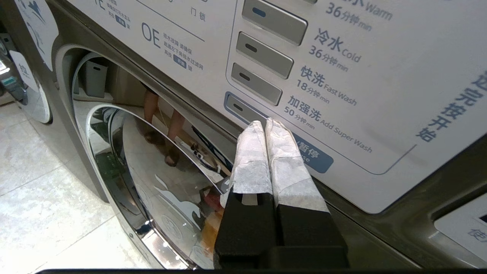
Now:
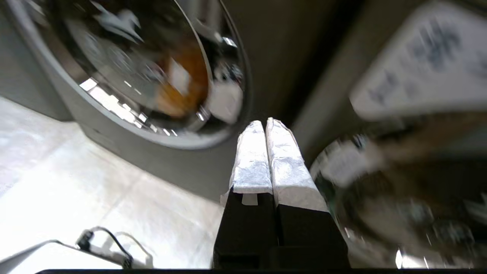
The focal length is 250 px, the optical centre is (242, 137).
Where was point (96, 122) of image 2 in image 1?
hidden
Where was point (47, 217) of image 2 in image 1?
out of view
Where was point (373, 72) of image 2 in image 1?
out of view
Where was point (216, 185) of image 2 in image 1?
out of view
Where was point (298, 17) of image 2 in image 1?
out of view
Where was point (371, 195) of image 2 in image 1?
out of view
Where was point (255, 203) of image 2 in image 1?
on the gripper
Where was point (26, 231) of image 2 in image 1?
out of view
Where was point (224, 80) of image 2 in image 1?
out of view
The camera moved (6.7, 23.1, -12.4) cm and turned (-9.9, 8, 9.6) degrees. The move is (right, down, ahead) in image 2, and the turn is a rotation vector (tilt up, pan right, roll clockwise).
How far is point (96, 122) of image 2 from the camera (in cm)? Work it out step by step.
Match in image 1: hidden, so can't triangulate
Depth ≈ 87.1 cm
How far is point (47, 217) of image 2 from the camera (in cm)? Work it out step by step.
Match in image 1: out of view, so can't triangulate
Depth ≈ 94.0 cm
